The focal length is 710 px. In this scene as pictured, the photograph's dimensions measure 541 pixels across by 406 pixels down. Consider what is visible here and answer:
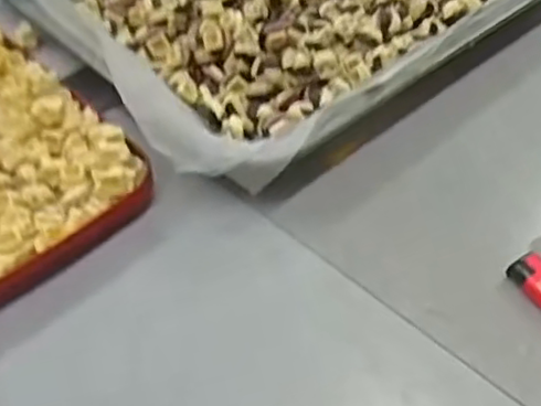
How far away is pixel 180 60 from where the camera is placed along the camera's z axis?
0.42m

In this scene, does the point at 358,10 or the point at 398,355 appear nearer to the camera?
the point at 398,355

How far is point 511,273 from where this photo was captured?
34.1 cm

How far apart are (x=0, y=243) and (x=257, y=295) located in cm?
11.6

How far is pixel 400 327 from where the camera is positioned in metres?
0.32

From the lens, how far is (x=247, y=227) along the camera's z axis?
0.37m

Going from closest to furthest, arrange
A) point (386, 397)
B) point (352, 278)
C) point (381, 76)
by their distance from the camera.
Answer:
point (386, 397) < point (352, 278) < point (381, 76)

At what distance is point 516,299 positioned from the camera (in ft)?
1.10

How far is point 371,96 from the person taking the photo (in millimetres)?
388

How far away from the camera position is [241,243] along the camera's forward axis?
360mm

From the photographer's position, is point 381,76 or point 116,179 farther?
point 381,76

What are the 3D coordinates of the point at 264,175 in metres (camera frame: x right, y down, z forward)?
(-0.002, -0.014, 0.365)

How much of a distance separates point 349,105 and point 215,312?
13.2cm

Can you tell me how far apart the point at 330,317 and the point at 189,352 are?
0.209 ft

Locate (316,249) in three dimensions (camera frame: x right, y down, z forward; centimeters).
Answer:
(2.3, 2.3, 35.5)

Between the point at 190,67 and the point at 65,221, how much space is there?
0.385ft

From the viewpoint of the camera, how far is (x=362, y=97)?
0.39 metres

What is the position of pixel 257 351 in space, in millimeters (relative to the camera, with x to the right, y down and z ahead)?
(-5, 65, 320)

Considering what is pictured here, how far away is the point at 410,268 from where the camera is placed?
34.8 centimetres

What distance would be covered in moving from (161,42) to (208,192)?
0.10 metres

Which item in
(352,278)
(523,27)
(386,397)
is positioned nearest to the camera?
(386,397)

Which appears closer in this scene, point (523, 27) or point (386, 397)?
point (386, 397)

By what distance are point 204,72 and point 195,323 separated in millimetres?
155
